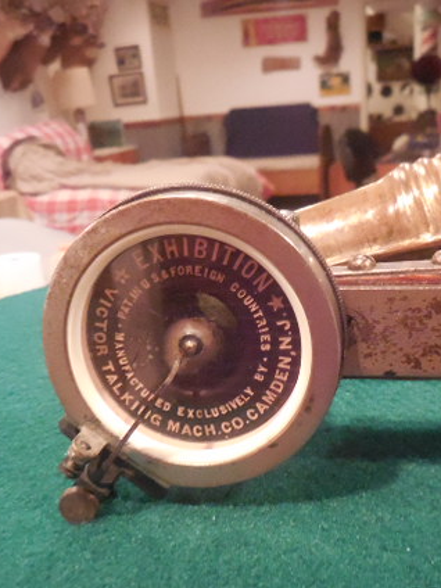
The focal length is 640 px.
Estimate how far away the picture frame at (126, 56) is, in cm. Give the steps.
Edges: (114, 58), (141, 58)
Real size ~ 27.6 cm
Apparent size = 141 - 114 = 27 px
Depth = focal length * real size / apparent size = 640 * 27.6 / 27 = 654.2 cm
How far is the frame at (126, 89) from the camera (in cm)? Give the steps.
Edges: (109, 88), (146, 88)
Real size ~ 37.9 cm
Apparent size = 146 - 109 = 37 px
Depth = focal length * real size / apparent size = 640 * 37.9 / 37 = 655.6 cm
